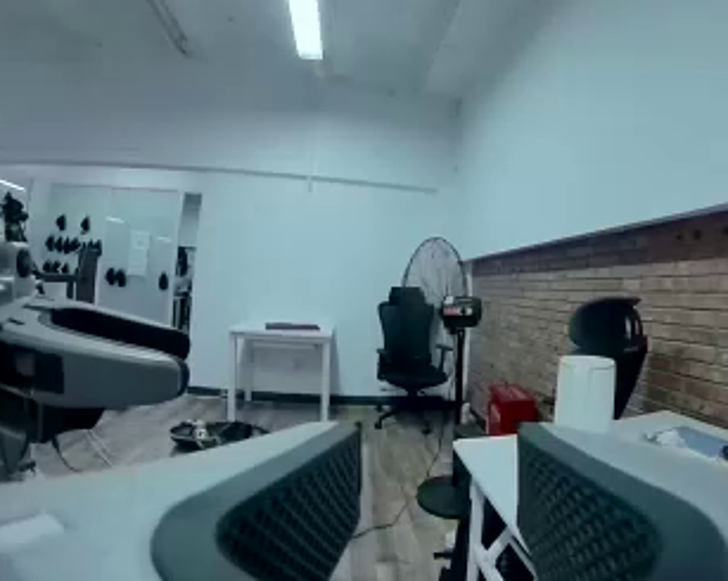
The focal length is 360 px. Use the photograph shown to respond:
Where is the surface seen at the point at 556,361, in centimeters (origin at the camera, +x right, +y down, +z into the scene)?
(103.1, 41.0, 177.9)

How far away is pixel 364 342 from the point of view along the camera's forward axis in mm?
3320

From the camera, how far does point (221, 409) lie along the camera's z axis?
3010mm

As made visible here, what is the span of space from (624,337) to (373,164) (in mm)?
2787

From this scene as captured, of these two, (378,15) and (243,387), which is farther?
(243,387)

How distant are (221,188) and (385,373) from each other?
2.245 m

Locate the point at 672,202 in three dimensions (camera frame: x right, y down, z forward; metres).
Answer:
(0.975, -0.270, 0.869)

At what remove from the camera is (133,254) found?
423.9cm

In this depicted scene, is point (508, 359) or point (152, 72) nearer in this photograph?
point (508, 359)

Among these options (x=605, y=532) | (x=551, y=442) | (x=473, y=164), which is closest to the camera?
(x=605, y=532)

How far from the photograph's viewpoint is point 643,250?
1143 mm

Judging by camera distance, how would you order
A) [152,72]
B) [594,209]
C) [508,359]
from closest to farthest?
[594,209] → [508,359] → [152,72]

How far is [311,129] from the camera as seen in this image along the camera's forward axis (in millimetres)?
3303

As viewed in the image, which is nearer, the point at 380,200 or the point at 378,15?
the point at 378,15

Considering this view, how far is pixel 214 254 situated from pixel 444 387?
96.45 inches

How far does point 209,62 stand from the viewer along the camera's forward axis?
10.663 feet

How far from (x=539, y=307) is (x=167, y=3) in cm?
386.9

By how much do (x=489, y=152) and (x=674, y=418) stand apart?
7.170ft

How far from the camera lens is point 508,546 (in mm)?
686

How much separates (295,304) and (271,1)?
262.2 cm

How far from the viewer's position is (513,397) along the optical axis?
1966 millimetres

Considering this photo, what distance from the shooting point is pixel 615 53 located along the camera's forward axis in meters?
1.060

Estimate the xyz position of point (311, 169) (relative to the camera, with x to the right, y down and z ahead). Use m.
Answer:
(-0.512, -1.124, 3.311)
